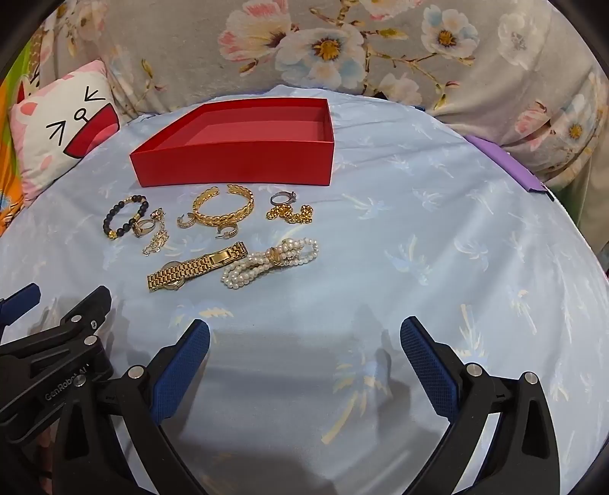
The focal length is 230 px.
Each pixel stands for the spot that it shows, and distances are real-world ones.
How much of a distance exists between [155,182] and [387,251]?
26.9 centimetres

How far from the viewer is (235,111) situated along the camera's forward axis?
1.200ft

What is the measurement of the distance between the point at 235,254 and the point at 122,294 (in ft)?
0.325

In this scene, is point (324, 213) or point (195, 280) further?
point (324, 213)

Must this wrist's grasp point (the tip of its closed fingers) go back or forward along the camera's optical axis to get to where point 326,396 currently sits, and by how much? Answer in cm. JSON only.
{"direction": "back", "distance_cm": 2.1}

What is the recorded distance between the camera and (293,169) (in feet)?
0.744

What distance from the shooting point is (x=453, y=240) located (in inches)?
7.62

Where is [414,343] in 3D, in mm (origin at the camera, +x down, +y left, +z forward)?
(40, -49, 94)

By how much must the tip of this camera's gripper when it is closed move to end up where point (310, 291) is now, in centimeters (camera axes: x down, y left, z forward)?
(-1.3, -0.2, 2.5)

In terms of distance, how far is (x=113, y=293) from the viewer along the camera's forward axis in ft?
0.457

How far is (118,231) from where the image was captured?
0.179 meters

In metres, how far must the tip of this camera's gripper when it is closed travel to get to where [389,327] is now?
0.052

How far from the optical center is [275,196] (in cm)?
22.6

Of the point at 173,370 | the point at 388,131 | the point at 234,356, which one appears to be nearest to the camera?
the point at 173,370

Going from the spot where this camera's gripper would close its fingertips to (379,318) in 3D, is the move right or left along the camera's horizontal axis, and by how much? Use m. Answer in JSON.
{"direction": "right", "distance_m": 0.045}

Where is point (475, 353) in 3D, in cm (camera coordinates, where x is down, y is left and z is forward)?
(6.5, -11.4, 11.9)

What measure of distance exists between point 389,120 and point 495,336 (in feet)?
1.436

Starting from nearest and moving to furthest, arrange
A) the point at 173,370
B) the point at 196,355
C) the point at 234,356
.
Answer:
1. the point at 173,370
2. the point at 196,355
3. the point at 234,356

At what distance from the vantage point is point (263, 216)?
8.06 inches

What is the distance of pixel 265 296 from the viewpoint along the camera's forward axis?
150mm

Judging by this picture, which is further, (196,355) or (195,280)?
(195,280)

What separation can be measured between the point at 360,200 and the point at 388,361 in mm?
158

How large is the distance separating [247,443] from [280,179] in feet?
0.750

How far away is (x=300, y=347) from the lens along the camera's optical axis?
0.127 m

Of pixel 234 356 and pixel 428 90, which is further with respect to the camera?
pixel 428 90

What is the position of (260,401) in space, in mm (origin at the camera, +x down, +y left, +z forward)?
(76, 24, 105)

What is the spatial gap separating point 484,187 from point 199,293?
0.401 metres
